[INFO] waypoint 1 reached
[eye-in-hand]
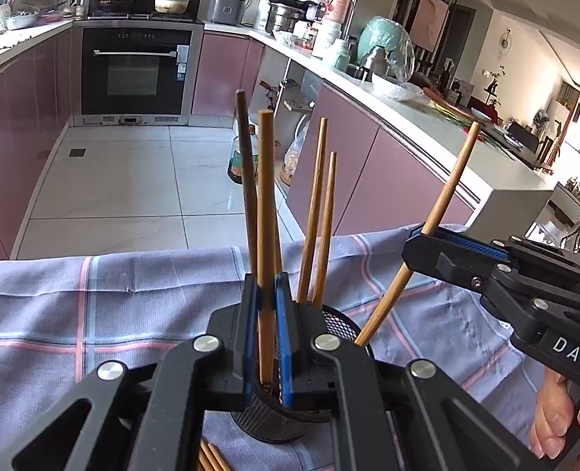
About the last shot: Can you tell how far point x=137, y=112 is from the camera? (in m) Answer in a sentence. In camera coordinates, point x=137, y=112 has a depth of 1.96m.
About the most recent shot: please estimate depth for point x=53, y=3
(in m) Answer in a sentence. Point x=53, y=3 is at a depth of 1.30m.
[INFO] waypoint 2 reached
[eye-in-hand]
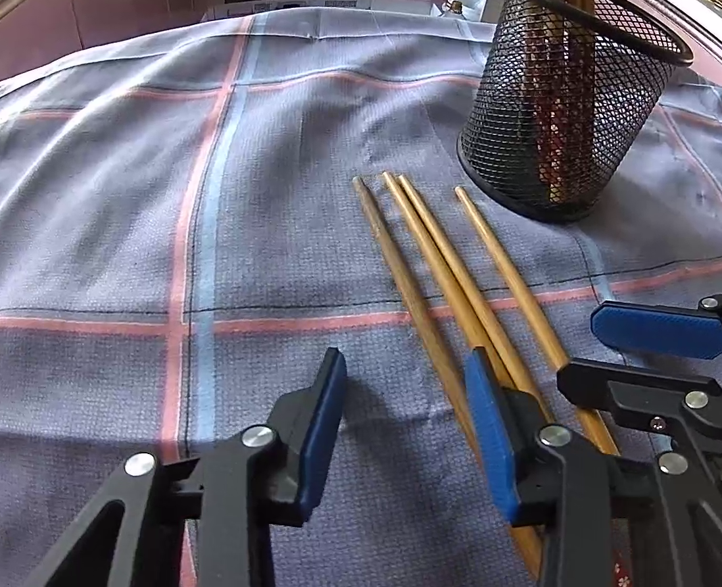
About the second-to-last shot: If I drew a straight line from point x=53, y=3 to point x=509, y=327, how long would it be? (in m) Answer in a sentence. Between point x=53, y=3 and point x=509, y=327, the distance is 2.95m.
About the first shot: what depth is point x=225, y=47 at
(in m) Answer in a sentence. Point x=225, y=47 lies at roughly 1.85m from the camera.
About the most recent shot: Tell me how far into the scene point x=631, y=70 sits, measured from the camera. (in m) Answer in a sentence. Measured from the camera, point x=631, y=70 is 0.10m away.
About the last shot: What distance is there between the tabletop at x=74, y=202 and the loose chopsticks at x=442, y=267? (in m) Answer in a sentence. As the crow flies, the tabletop at x=74, y=202 to the loose chopsticks at x=442, y=267 is 0.18m.
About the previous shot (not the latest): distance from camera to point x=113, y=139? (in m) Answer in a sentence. The z-distance from the camera to point x=113, y=139 is 1.80m.
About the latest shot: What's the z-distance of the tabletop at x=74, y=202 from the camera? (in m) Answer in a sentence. The camera depth at the tabletop at x=74, y=202 is 0.16m.
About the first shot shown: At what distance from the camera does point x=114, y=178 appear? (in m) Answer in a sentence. Point x=114, y=178 is at a depth of 1.52m.
